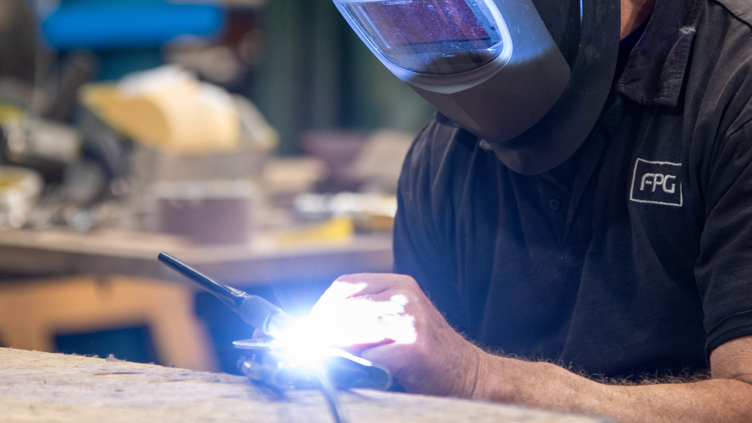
Q1. How wide should I open the fingers to get around the embroidered fpg logo (inches)?
A1. 1.8

Q2. Quick one: depth of the embroidered fpg logo (inches)?
A2. 36.7

